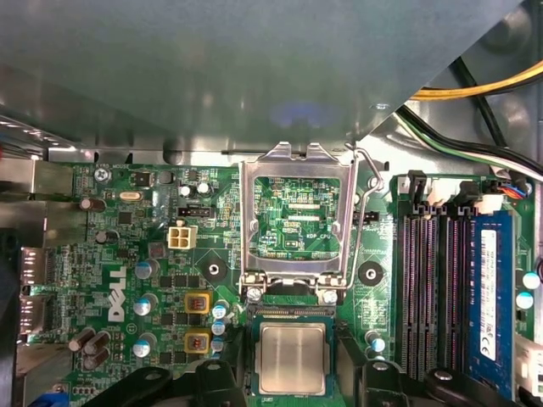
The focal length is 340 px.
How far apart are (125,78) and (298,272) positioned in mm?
107

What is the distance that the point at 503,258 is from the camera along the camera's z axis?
0.439 feet

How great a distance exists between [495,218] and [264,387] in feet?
0.41

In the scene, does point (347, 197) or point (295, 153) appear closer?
point (347, 197)

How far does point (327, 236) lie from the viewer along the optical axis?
0.16m

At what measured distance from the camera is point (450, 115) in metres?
0.17

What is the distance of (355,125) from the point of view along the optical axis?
116mm

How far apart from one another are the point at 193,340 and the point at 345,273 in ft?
0.25

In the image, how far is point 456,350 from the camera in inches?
6.08

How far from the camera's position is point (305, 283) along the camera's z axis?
0.16 meters

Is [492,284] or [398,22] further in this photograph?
[492,284]

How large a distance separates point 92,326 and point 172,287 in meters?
0.04

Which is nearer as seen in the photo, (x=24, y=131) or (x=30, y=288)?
(x=24, y=131)

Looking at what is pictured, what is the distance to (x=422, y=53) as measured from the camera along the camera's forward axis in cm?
6.5

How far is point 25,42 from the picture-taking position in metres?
0.07

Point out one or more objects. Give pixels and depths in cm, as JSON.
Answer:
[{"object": "green motherboard", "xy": [127, 246], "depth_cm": 16.1}]

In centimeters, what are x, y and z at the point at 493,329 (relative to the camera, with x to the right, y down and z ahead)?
(9.2, 5.0, 13.7)

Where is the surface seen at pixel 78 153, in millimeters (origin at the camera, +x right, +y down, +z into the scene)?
(-99, -28, 170)
